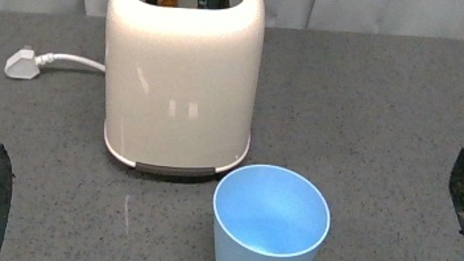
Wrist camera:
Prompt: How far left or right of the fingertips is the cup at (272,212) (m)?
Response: right: 0.062 m

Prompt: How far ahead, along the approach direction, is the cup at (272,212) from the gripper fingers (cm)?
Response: about 21.2 cm

